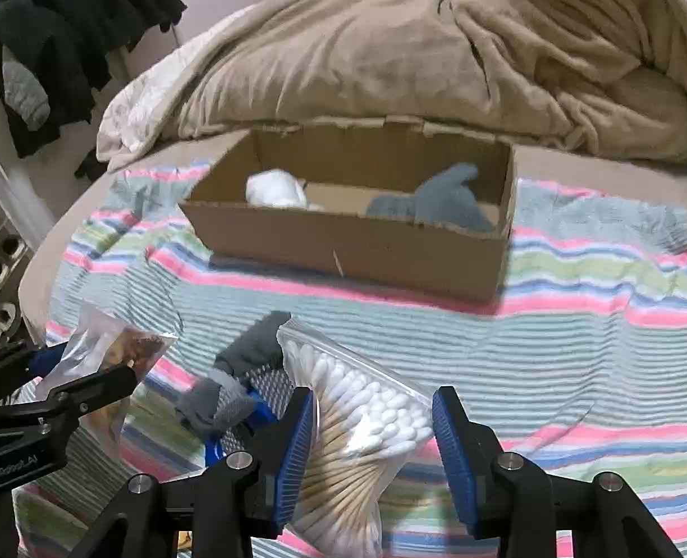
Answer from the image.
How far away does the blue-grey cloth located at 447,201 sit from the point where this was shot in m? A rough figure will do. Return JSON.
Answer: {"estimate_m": 0.22}
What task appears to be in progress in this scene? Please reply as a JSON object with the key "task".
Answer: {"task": "picking up or handling a clear bag of cotton swabs with a gripper"}
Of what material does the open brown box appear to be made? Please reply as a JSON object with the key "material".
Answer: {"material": "cardboard"}
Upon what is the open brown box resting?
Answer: On a striped cloth.
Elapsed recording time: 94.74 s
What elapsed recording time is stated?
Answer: The stated elapsed recording time is 94.74 s.
